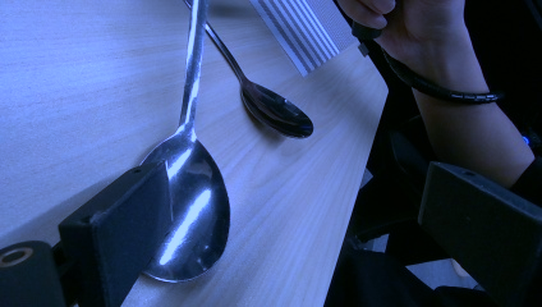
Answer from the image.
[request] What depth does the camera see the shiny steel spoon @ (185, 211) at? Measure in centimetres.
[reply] ~9.7 centimeters
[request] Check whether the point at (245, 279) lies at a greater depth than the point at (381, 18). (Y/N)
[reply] N
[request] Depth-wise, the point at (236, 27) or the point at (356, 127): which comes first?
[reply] the point at (236, 27)
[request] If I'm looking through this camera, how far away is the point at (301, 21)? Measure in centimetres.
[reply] ~30.1 centimeters
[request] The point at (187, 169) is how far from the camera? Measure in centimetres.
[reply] ~10.5 centimeters
